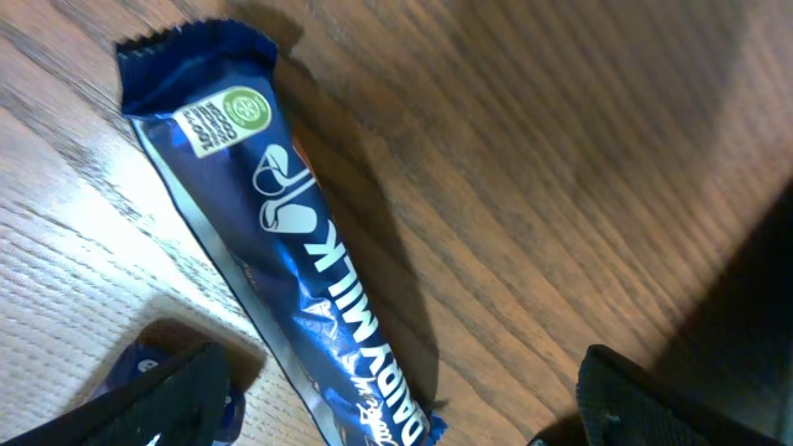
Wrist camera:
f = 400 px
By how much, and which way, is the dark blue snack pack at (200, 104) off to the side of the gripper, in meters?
0.038 m left

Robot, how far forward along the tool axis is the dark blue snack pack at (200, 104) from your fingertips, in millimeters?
10 mm

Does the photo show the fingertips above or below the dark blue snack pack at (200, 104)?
below

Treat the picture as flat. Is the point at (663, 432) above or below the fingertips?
below

